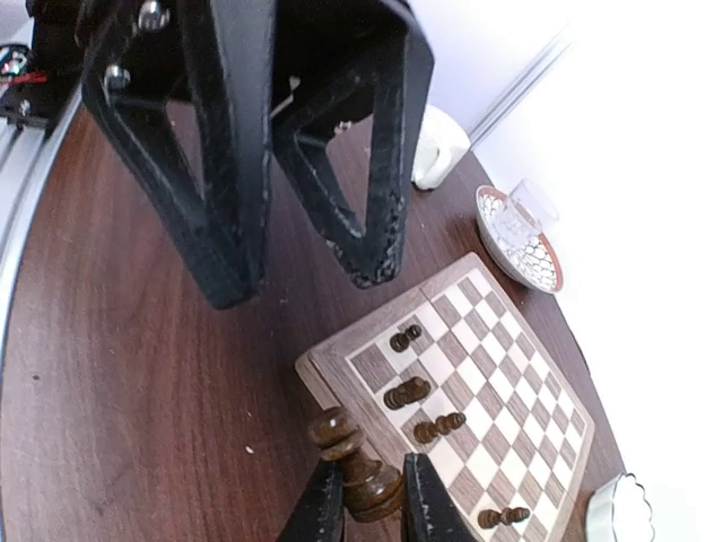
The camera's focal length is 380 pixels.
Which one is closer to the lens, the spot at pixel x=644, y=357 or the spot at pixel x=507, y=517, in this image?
The spot at pixel x=507, y=517.
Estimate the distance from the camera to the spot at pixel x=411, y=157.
10 centimetres.
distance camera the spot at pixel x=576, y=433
38 centimetres.
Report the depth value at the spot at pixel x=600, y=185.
58 centimetres.
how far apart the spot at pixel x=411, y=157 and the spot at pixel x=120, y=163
28 centimetres.
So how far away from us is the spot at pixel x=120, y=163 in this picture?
27 centimetres.
